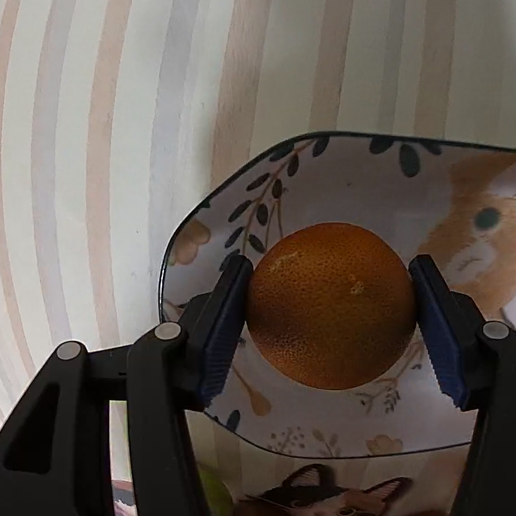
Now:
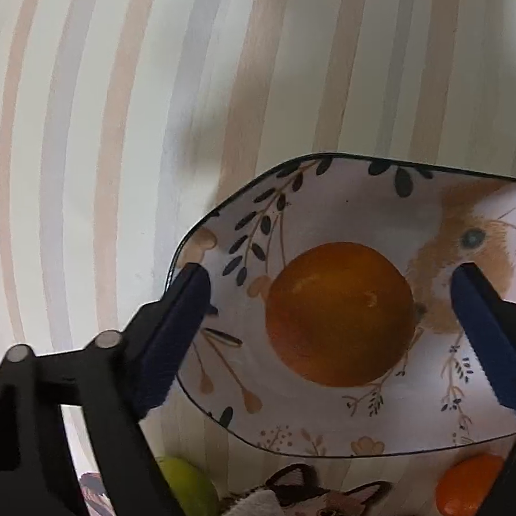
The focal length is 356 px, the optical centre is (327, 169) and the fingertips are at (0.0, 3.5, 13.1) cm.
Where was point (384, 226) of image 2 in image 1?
[391, 209]
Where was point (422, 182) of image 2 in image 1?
[429, 159]
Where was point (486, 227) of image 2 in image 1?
[501, 205]
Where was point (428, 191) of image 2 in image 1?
[437, 169]
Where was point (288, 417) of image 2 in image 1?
[300, 417]
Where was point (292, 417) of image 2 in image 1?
[304, 418]
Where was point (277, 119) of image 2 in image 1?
[268, 105]
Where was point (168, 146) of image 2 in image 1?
[157, 139]
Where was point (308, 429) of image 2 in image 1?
[321, 430]
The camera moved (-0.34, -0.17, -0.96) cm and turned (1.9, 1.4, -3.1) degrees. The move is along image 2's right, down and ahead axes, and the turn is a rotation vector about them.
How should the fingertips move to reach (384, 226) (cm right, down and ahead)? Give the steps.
In image 1: (391, 209)
Lens distortion: small
Corrected for the turn = (391, 209) rotated by (-1.9, -1.4, 3.1) degrees = (380, 224)
Shift in x = 380 − 384 = -4 px, too small to triangulate
Depth ≈ 13.2 cm
Right of the camera = (x − centre x) × depth ÷ focal length = (384 − 327) × 13.2 ÷ 356 = 2.1 cm
Down from the camera = (y − centre y) × depth ÷ focal length = (226 − 169) × 13.2 ÷ 356 = 2.1 cm
Offset = (right, down, depth) − fingertips = (2.1, 2.1, 13.2) − (0.0, 3.5, 13.1) = (2.1, -1.4, 0.1) cm
Between the fingers? maybe
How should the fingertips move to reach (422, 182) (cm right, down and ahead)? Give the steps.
In image 1: (429, 159)
Lens distortion: small
Corrected for the turn = (429, 159) rotated by (-1.9, -1.4, 3.1) degrees = (420, 176)
Shift in y = 176 − 182 = -6 px, too small to triangulate
Depth ≈ 12.9 cm
Right of the camera = (x − centre x) × depth ÷ focal length = (422 − 327) × 12.9 ÷ 356 = 3.4 cm
Down from the camera = (y − centre y) × depth ÷ focal length = (182 − 169) × 12.9 ÷ 356 = 0.5 cm
Offset = (right, down, depth) − fingertips = (3.4, 0.5, 12.9) − (0.0, 3.5, 13.1) = (3.4, -3.0, -0.2) cm
Between the fingers? no
